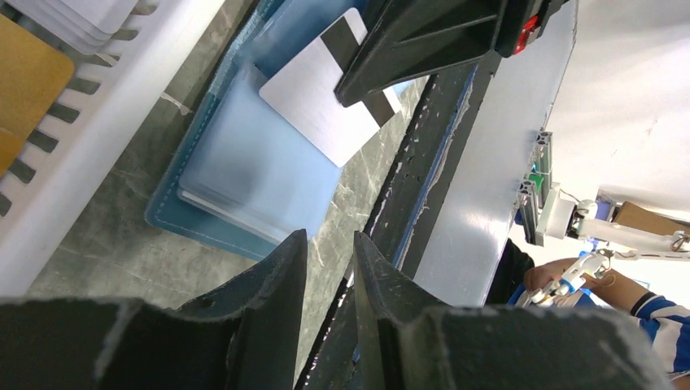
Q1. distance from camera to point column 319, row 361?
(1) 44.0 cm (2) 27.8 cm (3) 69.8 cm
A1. (2) 27.8 cm

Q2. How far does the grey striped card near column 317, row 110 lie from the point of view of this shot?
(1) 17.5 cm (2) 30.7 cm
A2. (1) 17.5 cm

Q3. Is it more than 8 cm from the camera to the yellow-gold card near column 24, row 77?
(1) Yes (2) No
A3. (1) Yes

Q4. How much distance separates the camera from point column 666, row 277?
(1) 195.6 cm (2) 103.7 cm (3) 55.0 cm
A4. (1) 195.6 cm

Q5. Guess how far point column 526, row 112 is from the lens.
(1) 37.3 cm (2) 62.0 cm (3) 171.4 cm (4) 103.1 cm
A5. (2) 62.0 cm

